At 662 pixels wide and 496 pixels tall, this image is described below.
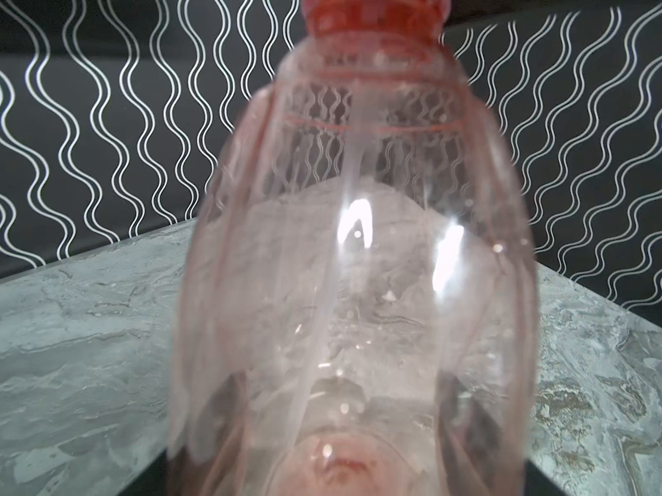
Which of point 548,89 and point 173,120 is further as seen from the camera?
point 548,89

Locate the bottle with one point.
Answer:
[353, 265]

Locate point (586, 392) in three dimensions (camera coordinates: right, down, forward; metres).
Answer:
(0.303, 0.159, 0.320)

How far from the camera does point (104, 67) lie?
31.7cm

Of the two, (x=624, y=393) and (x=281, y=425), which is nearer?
(x=281, y=425)

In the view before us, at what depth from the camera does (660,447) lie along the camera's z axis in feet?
0.933

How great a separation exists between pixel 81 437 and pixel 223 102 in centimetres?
38.7

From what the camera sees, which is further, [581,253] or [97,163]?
[581,253]

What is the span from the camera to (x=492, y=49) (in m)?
0.466

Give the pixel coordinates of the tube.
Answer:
(351, 172)

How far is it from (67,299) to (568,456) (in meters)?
0.544

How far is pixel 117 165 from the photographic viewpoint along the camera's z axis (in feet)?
1.216

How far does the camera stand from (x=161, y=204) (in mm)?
427

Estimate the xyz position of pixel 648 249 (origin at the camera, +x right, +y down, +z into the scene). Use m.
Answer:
(0.506, 0.002, 0.415)

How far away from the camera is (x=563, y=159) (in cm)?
44.8

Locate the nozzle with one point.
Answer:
(370, 17)

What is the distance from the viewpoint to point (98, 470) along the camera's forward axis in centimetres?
22.5

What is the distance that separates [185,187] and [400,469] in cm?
45.6

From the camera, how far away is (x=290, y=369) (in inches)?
7.32

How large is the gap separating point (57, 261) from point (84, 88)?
7.80 inches
